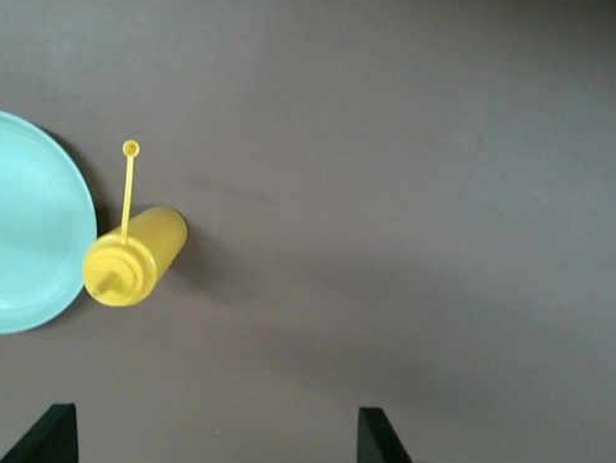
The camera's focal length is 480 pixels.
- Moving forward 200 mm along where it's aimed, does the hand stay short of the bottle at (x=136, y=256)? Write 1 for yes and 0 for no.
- 0
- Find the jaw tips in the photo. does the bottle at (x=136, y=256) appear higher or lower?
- higher
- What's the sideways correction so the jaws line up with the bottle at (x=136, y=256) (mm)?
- 60 mm left
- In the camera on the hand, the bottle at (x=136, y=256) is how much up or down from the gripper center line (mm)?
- 36 mm up
